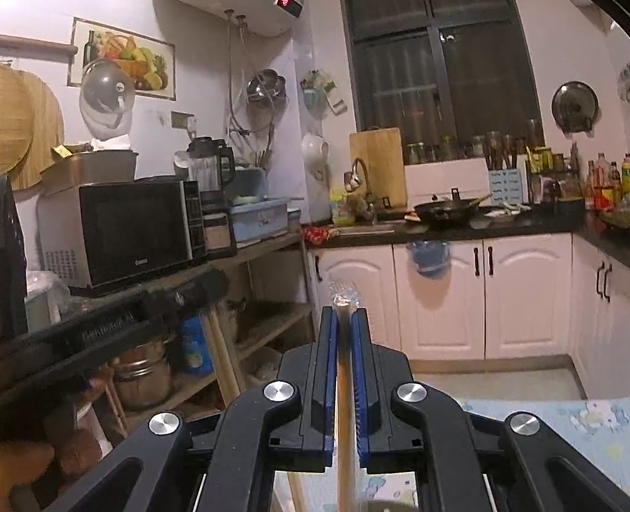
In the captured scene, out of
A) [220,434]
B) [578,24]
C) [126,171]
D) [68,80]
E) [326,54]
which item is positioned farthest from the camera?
[326,54]

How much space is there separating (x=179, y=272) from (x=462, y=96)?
186.0cm

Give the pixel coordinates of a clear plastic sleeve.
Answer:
[345, 410]

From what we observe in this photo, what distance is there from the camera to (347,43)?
6.800 feet

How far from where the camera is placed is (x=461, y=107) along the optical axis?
1.959 m

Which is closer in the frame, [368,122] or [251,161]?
[251,161]

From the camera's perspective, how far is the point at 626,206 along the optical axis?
1210mm

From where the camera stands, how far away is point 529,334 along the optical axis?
4.734 ft

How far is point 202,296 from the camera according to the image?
199 mm

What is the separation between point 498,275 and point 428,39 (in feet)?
5.148

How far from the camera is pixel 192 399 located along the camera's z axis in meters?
1.208

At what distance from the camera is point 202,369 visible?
1.144 metres

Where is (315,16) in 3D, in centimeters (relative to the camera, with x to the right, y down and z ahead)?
(-2.8, -160.6, 209.7)

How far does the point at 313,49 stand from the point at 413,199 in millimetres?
1184

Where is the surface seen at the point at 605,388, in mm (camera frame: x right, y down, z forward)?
(922, 454, 855)

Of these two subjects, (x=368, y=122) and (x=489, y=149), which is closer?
(x=489, y=149)

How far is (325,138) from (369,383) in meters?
2.268

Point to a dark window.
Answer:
(430,58)

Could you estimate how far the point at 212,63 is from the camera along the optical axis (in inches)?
65.95
